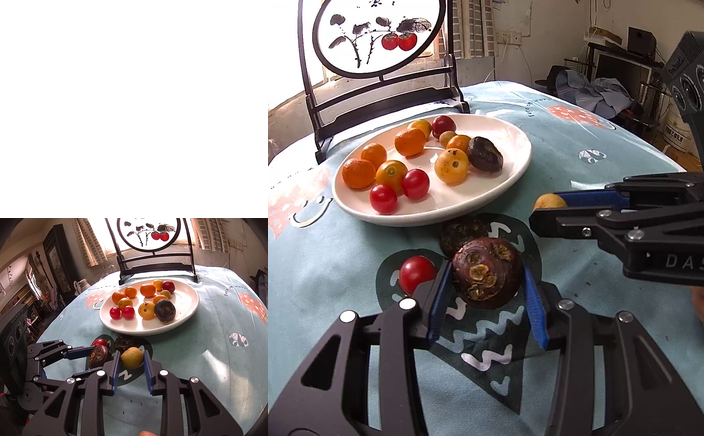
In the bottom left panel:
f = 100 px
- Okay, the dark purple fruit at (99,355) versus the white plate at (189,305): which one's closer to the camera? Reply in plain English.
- In the depth comparison of the dark purple fruit at (99,355) and the white plate at (189,305), the closer one is the dark purple fruit.
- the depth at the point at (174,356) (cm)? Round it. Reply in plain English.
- Measured from the camera, the point at (174,356) is 15 cm away.
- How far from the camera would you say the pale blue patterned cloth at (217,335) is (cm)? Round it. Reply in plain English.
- The z-distance from the camera to the pale blue patterned cloth at (217,335) is 14 cm.
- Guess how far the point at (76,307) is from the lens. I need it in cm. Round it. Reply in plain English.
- The distance between the lens and the point at (76,307) is 40 cm.
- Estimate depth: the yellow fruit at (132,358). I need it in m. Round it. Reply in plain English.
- The yellow fruit at (132,358) has a depth from the camera of 0.11 m.
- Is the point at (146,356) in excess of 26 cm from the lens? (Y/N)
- N
